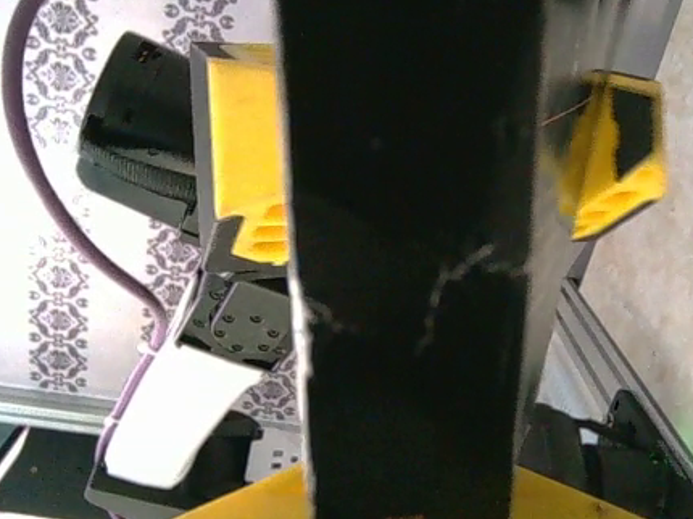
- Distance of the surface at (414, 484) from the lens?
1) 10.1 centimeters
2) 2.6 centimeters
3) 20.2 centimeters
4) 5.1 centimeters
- 4)
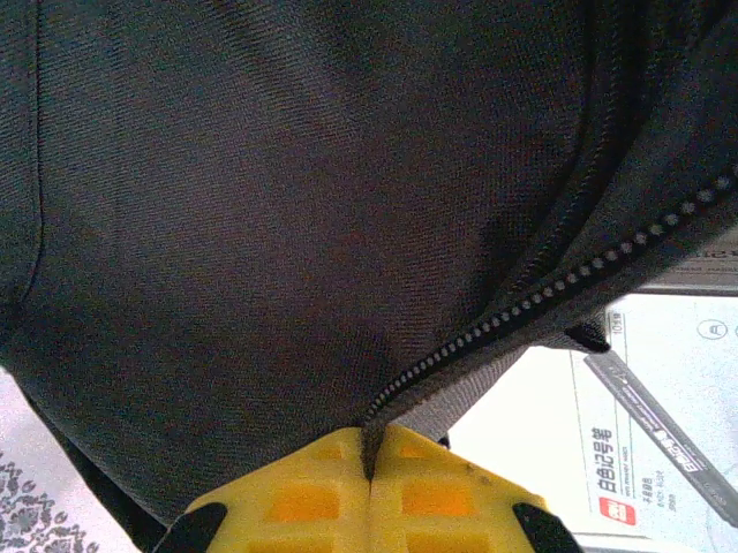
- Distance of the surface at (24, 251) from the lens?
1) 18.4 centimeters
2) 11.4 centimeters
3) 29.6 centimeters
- 1)
